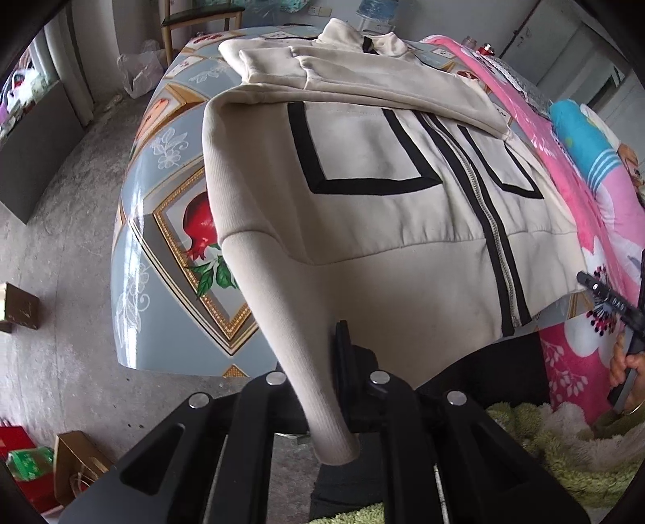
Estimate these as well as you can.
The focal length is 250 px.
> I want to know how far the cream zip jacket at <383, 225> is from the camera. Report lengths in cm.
16.4 centimetres
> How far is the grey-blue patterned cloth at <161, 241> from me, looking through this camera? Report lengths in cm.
14.2 centimetres
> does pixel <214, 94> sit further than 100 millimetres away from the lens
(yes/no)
yes
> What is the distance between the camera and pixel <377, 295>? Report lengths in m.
0.149 metres
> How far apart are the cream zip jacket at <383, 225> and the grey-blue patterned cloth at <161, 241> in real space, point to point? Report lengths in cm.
15.3 centimetres
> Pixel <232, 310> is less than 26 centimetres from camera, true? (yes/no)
yes
